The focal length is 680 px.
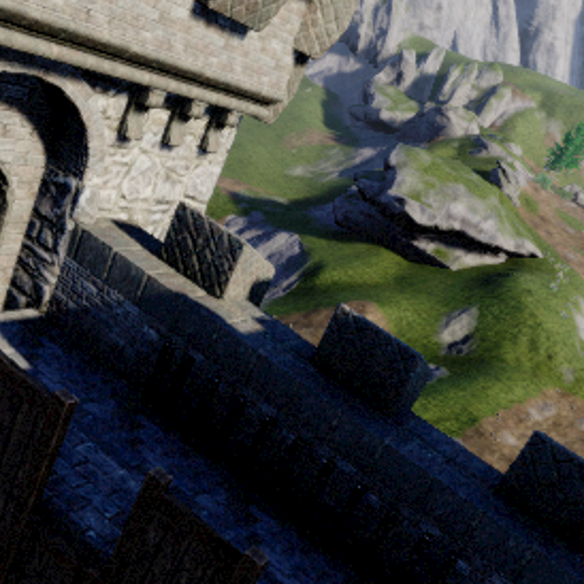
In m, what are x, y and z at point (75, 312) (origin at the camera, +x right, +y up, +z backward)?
(-3.32, -0.35, -10.73)

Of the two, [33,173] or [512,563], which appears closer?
[512,563]

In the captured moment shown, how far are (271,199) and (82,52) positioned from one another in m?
58.4

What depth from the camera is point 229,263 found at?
32.9 ft

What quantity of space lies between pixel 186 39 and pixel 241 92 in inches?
71.6

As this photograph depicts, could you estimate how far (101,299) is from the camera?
10448 mm

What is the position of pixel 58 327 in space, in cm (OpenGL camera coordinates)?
(-366, -60, -1094)

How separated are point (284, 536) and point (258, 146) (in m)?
69.9

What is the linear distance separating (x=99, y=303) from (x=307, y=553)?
4851 mm

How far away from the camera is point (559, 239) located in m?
58.4

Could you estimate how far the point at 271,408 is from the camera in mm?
9113

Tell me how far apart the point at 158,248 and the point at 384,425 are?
4.72 meters

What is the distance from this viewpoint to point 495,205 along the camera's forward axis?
51343 mm

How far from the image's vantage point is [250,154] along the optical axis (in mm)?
73842

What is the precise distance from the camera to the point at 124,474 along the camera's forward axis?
6.78 m

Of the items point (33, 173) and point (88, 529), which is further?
point (33, 173)

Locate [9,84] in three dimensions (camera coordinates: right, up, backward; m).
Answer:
(-3.74, 2.73, -9.52)

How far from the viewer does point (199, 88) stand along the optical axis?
10897 millimetres

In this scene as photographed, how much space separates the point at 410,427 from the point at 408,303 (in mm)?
36132

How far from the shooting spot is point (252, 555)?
4671 mm

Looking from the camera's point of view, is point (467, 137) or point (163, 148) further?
point (467, 137)

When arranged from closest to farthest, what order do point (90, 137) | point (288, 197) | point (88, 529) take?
point (88, 529), point (90, 137), point (288, 197)

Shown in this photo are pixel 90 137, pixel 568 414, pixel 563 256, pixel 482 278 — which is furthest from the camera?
pixel 563 256
